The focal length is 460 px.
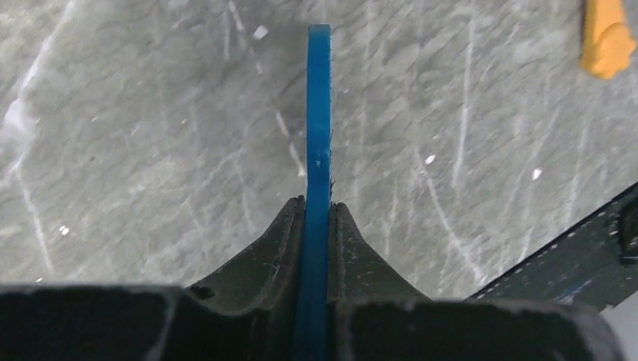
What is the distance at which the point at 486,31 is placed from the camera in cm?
29.0

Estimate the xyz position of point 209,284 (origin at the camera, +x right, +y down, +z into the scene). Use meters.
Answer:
(-0.019, 0.018, 0.082)

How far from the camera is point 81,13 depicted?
20.7cm

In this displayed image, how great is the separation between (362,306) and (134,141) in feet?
0.733

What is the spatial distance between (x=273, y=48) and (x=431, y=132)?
12.2 centimetres

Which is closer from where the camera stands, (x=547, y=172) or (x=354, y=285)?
(x=354, y=285)

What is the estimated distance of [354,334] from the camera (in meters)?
0.034

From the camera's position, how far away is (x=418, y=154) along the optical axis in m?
0.303

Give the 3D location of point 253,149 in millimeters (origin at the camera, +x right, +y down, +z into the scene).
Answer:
(-37, -18, 260)

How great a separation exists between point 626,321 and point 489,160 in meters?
0.296

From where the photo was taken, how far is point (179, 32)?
224mm

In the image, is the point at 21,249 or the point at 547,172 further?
the point at 547,172

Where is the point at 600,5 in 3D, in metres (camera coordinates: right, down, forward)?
(0.194, -0.120, 0.295)

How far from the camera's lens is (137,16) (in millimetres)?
215

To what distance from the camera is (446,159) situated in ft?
1.029

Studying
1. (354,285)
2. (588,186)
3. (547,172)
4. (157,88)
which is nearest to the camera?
(354,285)

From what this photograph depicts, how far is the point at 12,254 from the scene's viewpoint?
0.232 meters

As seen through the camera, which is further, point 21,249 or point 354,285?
point 21,249

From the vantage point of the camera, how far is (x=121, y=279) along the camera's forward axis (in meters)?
0.257

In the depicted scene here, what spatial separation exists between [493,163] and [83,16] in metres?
0.275

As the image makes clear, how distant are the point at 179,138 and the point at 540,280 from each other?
0.332m

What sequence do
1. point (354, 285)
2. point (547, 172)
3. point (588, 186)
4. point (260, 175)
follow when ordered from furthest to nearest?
point (588, 186) > point (547, 172) > point (260, 175) > point (354, 285)

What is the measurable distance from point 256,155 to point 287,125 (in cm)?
2.4
